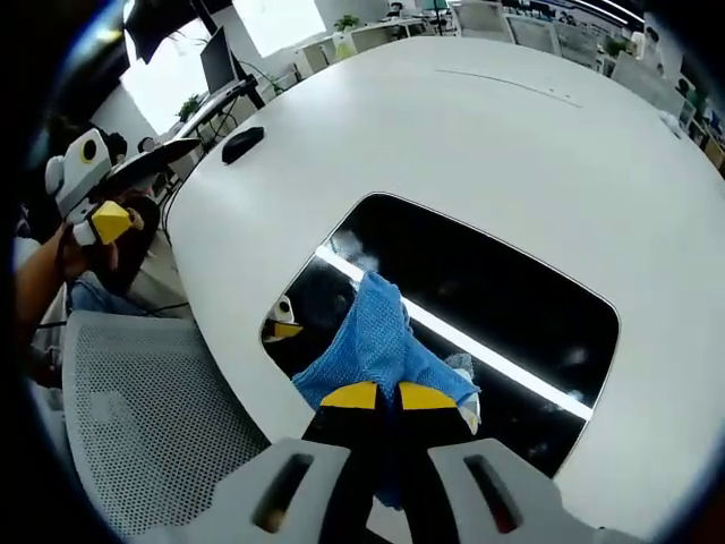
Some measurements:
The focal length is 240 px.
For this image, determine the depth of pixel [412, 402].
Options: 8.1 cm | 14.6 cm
8.1 cm
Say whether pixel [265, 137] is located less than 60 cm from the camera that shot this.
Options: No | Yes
Yes
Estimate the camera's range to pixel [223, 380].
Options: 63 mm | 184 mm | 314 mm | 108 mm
184 mm
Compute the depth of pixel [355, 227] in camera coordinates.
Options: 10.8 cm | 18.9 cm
18.9 cm
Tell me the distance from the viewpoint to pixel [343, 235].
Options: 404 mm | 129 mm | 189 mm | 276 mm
189 mm
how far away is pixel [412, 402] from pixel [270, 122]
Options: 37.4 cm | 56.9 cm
56.9 cm
